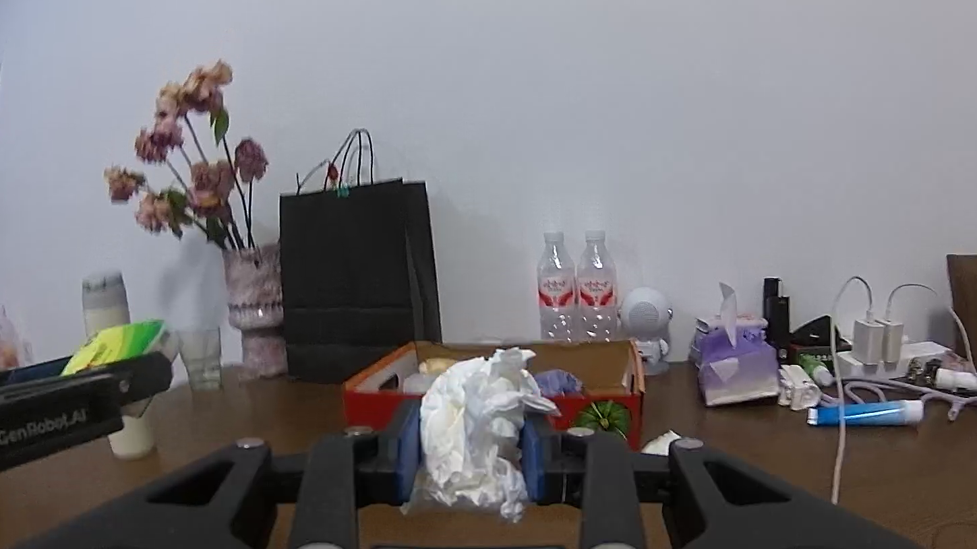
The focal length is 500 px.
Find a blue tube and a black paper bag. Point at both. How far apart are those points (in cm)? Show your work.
Blue tube: at (866, 414), depth ≈ 42.6 cm
Black paper bag: at (357, 278), depth ≈ 79.3 cm
Offset in the image plane ≈ 65.2 cm
Depth offset = 79.3 − 42.6 = 36.7 cm
Straight-line distance = √(offset in the image plane² + depth offset²) = √(65.2² + 36.7²) = 74.8 cm
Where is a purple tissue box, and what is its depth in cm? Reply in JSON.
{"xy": [735, 369], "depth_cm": 54.8}
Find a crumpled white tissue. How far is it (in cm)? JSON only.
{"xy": [475, 426], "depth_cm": 12.2}
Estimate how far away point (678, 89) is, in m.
0.736
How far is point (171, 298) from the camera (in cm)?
105.2
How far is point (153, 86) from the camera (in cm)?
99.8
